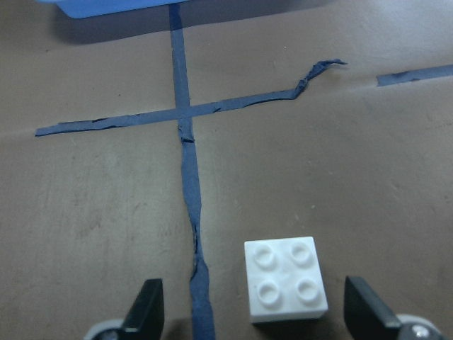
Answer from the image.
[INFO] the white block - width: 3.1 cm
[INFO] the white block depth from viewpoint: 14.0 cm
